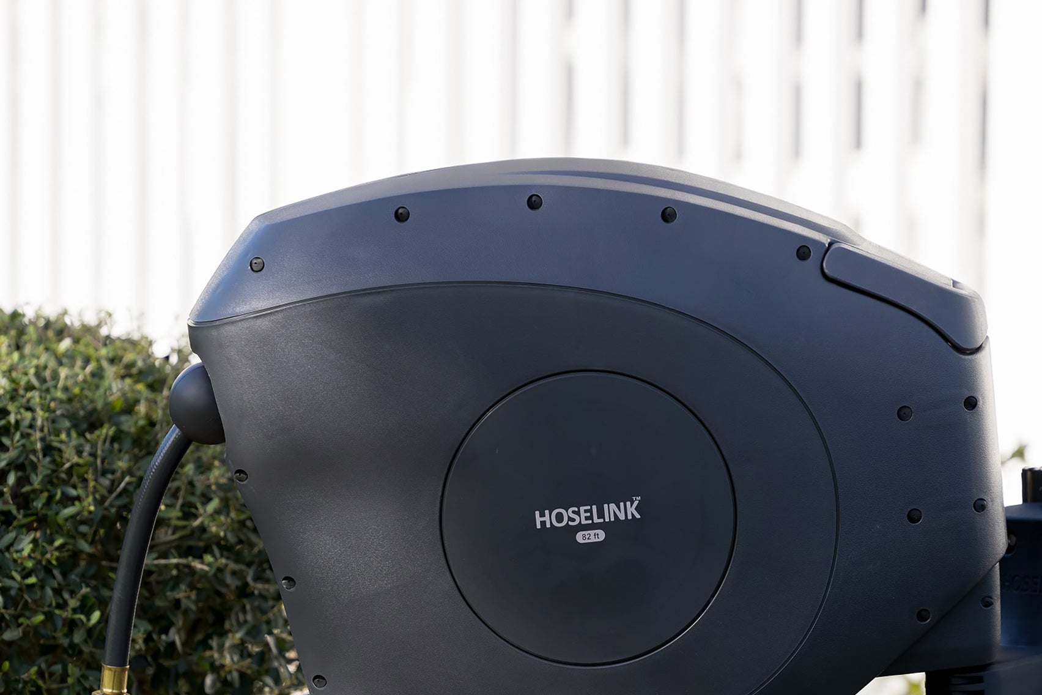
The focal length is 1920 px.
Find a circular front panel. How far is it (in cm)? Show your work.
Pixel: (589, 519)
Endpoints: (477, 615), (699, 421)
Size in pixels = √((699 - 477)² + (615 - 421)²) = 295 px
Actual size ≈ 18.2 cm
Depth = focal length × actual size / size in pixels = 1920 × 18.2 / 295 = 118.5 cm
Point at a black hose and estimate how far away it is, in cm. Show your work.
Pixel: (139, 546)
Endpoints: (106, 664), (173, 426)
Size in pixels = √((173 - 106)² + (664 - 426)²) = 247 px
Actual size ≈ 16.4 cm
Depth = focal length × actual size / size in pixels = 1920 × 16.4 / 247 = 127.5 cm
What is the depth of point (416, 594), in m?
1.20
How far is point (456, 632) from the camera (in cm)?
120.1
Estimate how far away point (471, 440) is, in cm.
118.1
